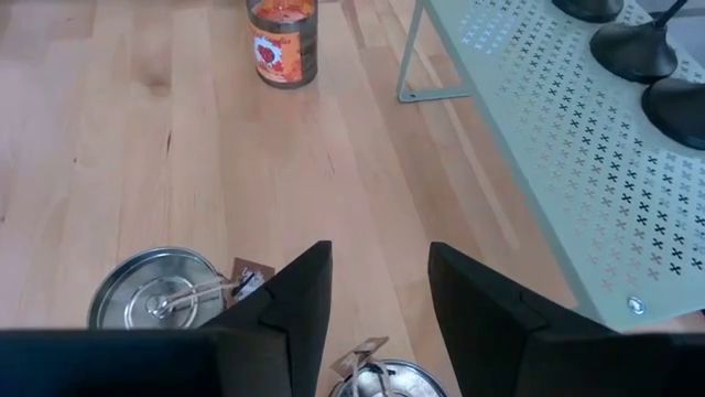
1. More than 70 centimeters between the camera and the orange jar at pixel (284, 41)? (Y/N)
N
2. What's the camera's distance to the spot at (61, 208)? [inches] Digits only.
13
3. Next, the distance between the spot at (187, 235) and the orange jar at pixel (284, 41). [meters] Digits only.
0.22
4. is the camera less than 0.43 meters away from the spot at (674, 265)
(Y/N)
Y
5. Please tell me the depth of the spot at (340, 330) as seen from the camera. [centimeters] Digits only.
30
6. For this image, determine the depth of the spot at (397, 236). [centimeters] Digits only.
35
